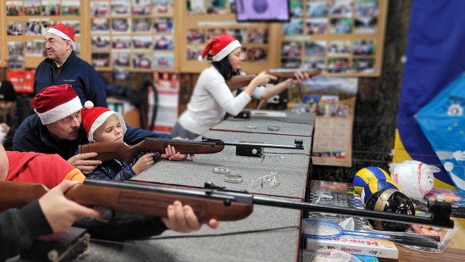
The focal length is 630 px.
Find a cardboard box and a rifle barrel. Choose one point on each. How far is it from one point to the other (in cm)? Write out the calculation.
Cardboard box: pixel (356, 246), depth ≈ 177.9 cm
Rifle barrel: pixel (275, 203), depth ≈ 134.4 cm
Offset across the image ≈ 35.1 cm
Depth offset = 177.9 - 134.4 = 43.5 cm
Total distance = sqrt(offset across the image^2 + depth offset^2) = sqrt(35.1^2 + 43.5^2) = 55.9 cm
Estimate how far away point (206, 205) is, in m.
1.300
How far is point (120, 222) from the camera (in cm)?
137.7
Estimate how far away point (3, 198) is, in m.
1.360
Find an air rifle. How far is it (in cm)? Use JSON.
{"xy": [151, 203], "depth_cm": 131.5}
